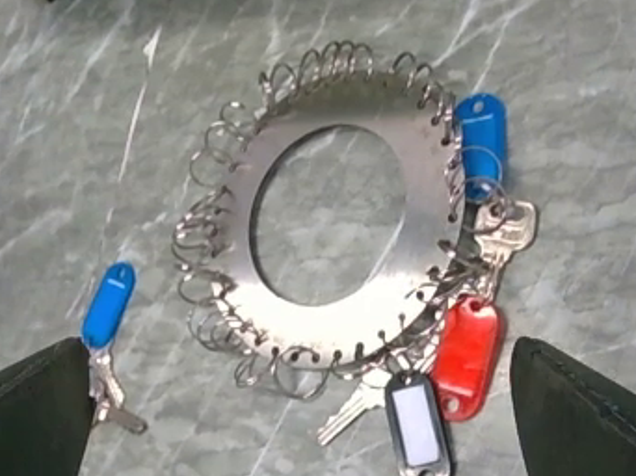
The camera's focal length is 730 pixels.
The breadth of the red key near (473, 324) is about 2.1 cm.
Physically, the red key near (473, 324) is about 4.8 cm in length.
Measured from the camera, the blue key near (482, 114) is 30.8 cm away.
